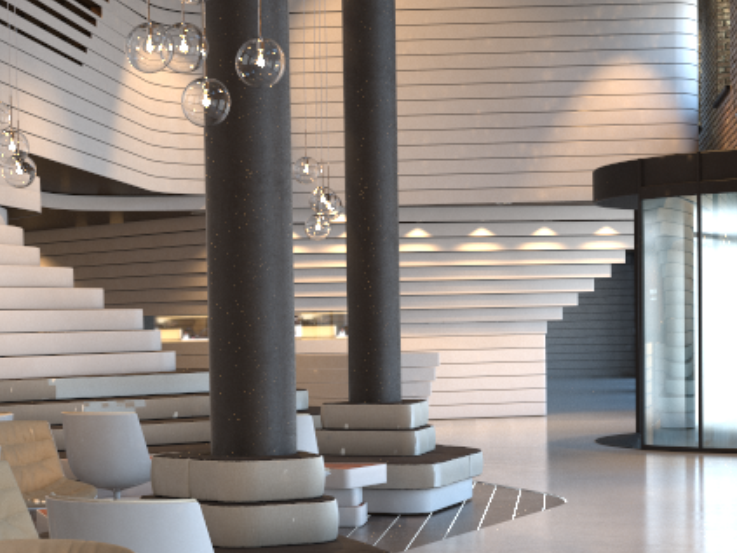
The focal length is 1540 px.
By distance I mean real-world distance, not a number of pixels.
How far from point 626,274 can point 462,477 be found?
25.7m

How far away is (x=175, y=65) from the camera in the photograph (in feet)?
17.1

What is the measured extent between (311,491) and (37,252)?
6990 mm

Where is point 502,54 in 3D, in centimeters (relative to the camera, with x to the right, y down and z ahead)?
(158, -265, 1914)

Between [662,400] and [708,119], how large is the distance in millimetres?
7018

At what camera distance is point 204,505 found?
6.28 metres

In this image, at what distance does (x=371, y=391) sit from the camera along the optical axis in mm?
10845

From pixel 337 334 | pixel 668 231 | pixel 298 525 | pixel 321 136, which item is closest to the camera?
pixel 298 525

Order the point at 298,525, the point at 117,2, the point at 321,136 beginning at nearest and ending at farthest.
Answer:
the point at 298,525
the point at 117,2
the point at 321,136

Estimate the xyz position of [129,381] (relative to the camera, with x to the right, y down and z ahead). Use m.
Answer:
(-1.87, 0.82, 11.93)

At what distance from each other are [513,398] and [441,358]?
1133mm

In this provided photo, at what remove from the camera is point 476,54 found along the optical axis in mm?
19104

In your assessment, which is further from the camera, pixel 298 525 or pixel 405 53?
pixel 405 53

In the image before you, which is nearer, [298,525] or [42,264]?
[298,525]

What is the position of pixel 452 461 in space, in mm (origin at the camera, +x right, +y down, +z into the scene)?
(556, 1240, 10364)

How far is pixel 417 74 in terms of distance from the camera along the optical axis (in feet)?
62.4

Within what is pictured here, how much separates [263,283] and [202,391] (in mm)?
6028

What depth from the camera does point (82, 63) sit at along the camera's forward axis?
15.5m

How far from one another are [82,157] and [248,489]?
9.63m

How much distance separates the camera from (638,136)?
19273 mm

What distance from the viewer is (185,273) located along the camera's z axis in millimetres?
20092

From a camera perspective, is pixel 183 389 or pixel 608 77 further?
pixel 608 77

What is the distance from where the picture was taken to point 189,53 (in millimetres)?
5201
